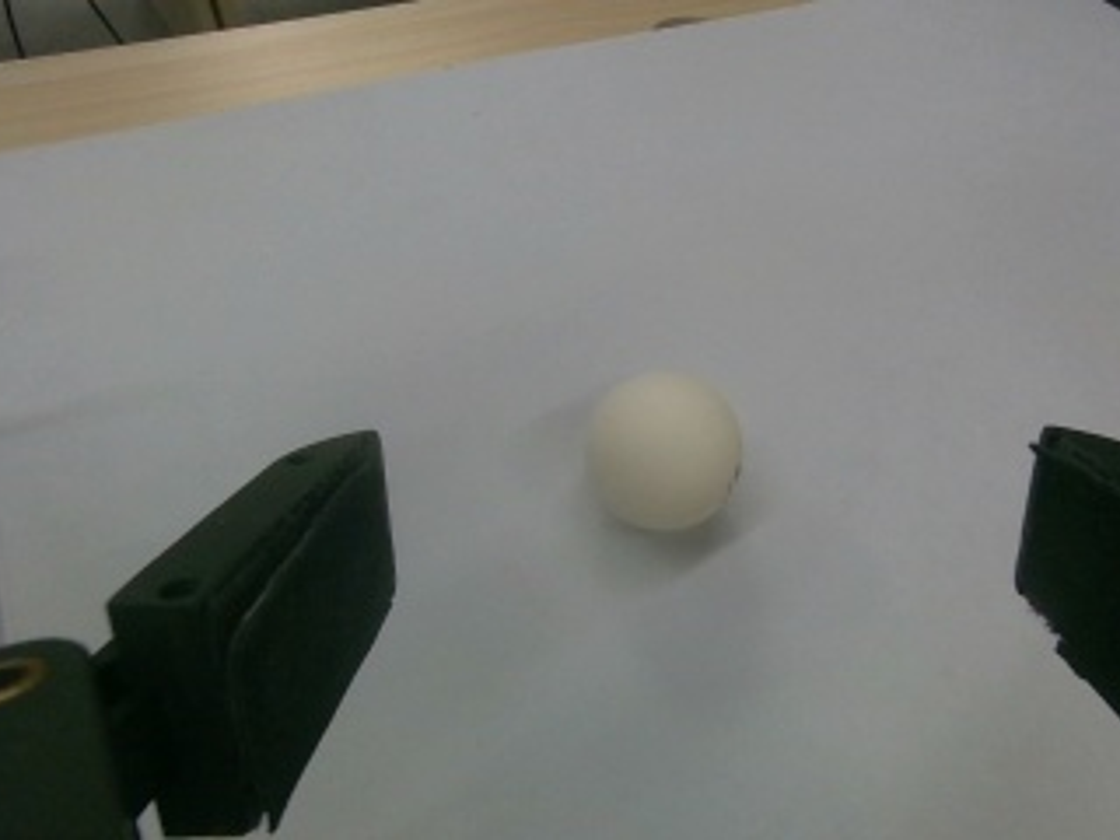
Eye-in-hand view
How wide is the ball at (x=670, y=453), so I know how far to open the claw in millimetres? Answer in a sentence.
It's about 37 mm across.
